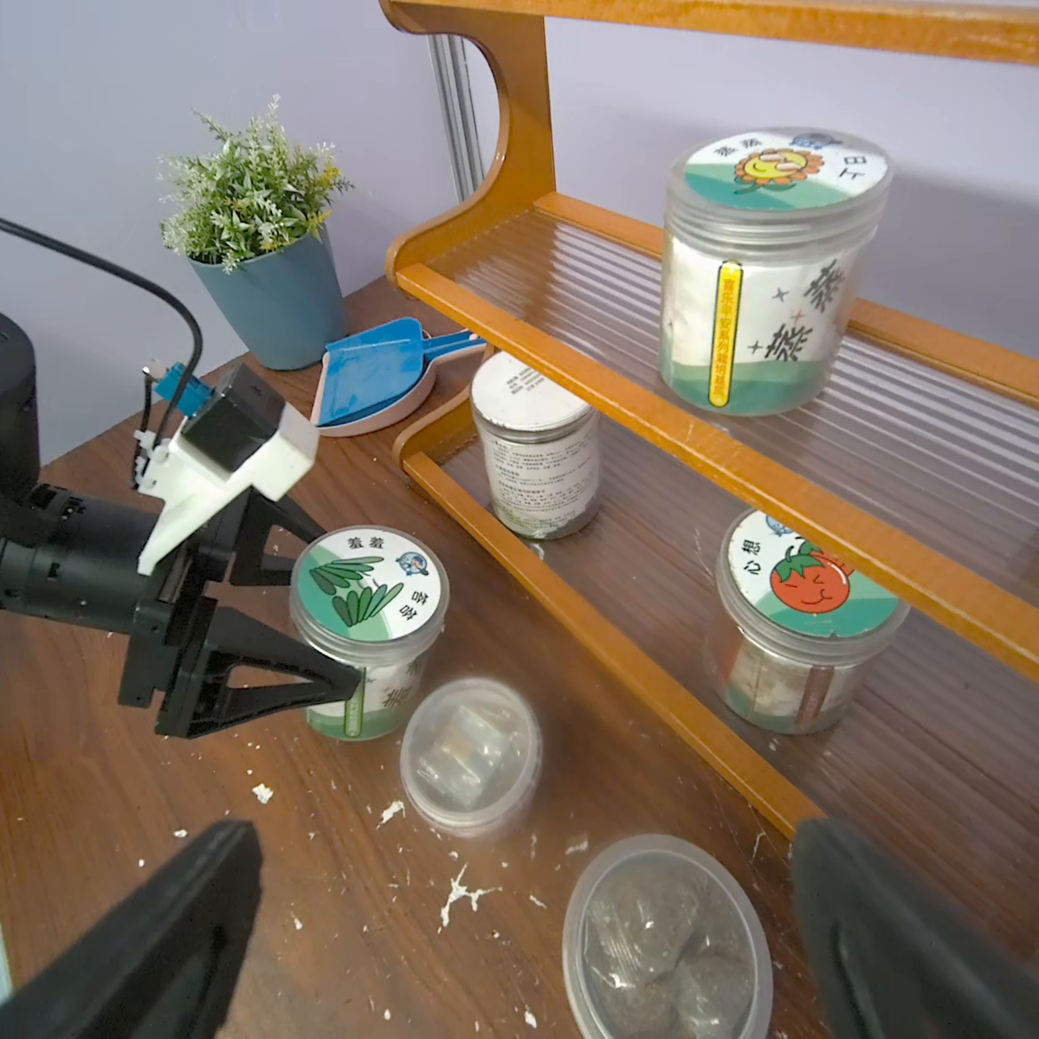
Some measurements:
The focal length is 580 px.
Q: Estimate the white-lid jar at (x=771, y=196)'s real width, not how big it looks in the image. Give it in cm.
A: About 7.6cm.
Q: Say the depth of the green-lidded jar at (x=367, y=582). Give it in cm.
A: Somewhere near 32.2cm.
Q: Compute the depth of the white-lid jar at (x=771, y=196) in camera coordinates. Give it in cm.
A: Depth: 22.0cm.
